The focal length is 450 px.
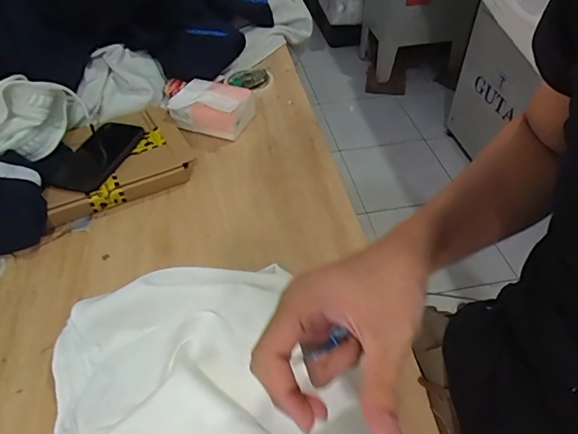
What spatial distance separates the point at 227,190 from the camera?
0.670 m

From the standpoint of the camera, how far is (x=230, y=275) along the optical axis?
0.507 m

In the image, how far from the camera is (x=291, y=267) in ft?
1.874

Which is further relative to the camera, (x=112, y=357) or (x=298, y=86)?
(x=298, y=86)

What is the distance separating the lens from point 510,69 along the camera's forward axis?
1.576 meters

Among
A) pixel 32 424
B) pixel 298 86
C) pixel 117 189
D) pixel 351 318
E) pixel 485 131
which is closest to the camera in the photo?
pixel 351 318

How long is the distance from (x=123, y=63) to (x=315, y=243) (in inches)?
18.85

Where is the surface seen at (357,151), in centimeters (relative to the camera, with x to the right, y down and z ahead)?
(31.5, -30.2, 206.5)

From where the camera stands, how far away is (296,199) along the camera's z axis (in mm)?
661

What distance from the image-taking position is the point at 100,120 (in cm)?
75.9

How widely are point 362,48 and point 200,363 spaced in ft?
7.996

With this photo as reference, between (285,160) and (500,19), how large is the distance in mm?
1019

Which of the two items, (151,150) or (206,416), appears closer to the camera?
(206,416)

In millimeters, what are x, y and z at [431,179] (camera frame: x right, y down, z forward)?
(670, -176, 2102)

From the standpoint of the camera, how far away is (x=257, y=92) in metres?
0.830

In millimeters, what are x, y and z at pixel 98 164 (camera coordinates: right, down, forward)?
(-304, -84, 714)

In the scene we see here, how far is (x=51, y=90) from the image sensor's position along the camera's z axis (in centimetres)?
63.7

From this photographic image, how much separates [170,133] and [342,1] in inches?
86.75

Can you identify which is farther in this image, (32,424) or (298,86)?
(298,86)

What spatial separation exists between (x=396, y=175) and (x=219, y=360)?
1.785 metres

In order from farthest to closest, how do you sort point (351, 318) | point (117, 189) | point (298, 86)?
point (298, 86)
point (117, 189)
point (351, 318)

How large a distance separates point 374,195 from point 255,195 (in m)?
1.450

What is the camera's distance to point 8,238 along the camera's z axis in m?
0.601
